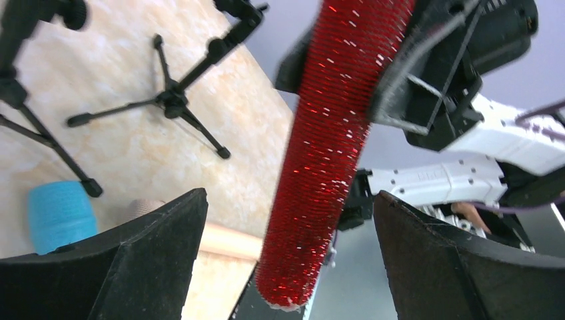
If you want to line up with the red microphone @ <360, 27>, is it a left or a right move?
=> right
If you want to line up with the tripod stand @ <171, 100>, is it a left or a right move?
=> left
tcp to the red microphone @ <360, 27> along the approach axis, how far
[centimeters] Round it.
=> about 3 centimeters
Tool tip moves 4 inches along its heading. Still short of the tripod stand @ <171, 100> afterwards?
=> yes
